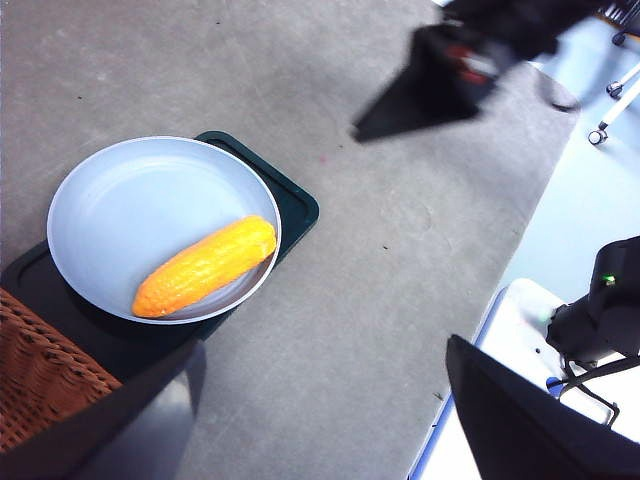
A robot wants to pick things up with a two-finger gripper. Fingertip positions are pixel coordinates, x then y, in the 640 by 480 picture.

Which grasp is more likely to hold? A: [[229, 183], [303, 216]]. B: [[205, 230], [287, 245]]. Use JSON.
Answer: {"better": "B", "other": "finger_hits_object"}

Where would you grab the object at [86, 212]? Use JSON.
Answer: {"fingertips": [[190, 243], [274, 279]]}

